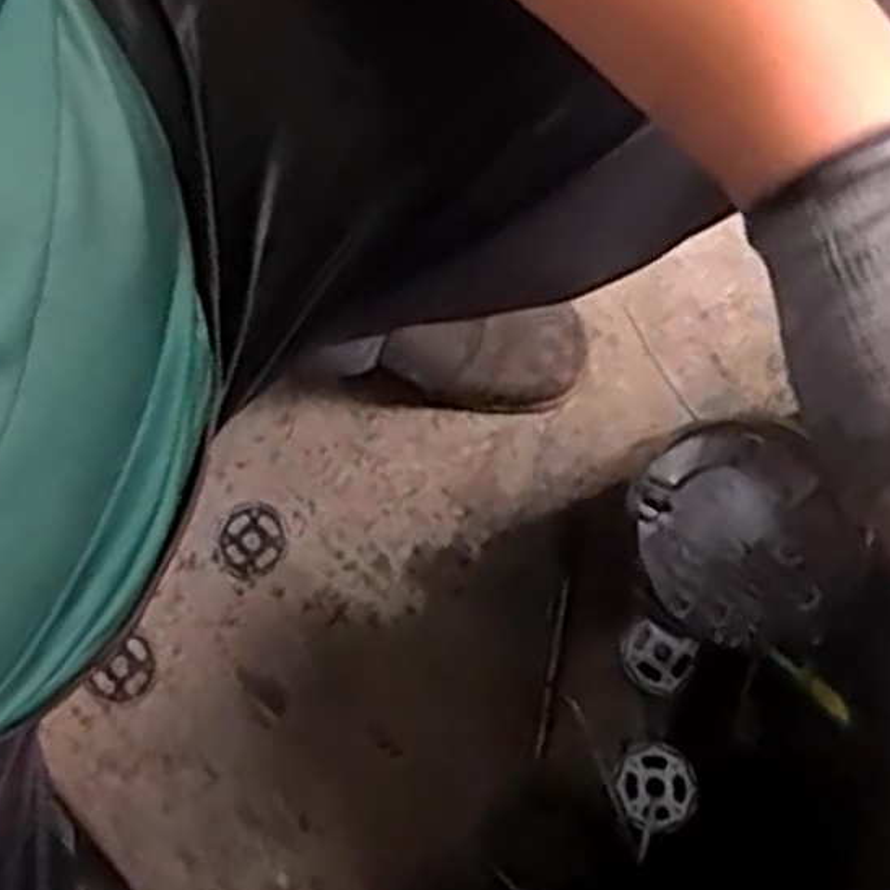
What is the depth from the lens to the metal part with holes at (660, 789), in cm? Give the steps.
Opposite edges: (654, 743), (654, 835)
Real size across the view ≈ 5.8 cm
Apparent size = 835 - 743 = 92 px
Focal length ≈ 1230 px
Depth = focal length · real size / apparent size = 1230 · 5.8 / 92 = 77.5 cm
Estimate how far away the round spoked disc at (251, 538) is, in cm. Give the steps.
Opposite edges: (250, 504), (250, 582)
Real size across the view ≈ 5.3 cm
Apparent size = 582 - 504 = 78 px
Depth = focal length · real size / apparent size = 1230 · 5.3 / 78 = 83.6 cm
